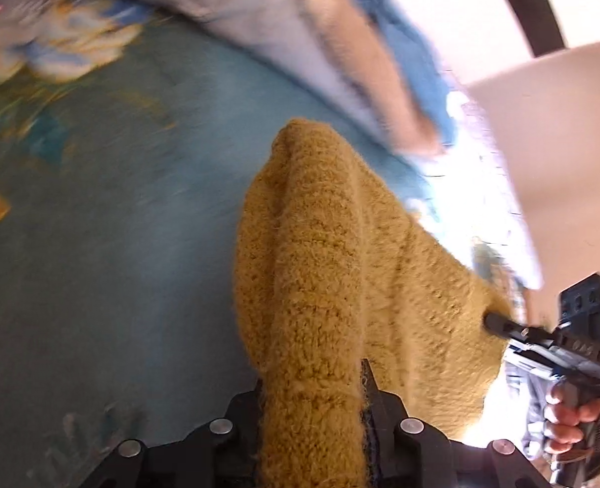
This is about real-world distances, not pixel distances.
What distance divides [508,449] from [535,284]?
1398 mm

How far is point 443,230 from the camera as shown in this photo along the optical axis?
581 mm

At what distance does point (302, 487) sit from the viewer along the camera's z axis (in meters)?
0.059

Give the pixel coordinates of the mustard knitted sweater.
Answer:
(321, 285)

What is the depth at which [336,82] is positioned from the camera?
363mm

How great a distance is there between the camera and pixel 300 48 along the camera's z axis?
0.319m

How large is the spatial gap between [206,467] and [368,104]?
431mm

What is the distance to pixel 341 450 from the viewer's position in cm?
6.6

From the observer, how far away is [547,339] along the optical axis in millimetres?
246

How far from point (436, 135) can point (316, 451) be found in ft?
1.627

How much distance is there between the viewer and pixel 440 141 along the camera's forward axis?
1.502ft

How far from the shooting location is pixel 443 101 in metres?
0.425

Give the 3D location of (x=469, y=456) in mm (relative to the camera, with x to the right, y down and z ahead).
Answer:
(48, 58, 61)

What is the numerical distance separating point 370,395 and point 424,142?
44.7cm

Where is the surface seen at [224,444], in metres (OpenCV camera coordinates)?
(-0.021, 0.053, 0.069)

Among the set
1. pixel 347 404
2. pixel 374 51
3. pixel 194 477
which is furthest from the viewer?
pixel 374 51

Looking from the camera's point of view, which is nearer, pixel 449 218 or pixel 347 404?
pixel 347 404

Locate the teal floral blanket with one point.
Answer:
[71, 260]

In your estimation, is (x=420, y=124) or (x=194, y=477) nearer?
(x=194, y=477)
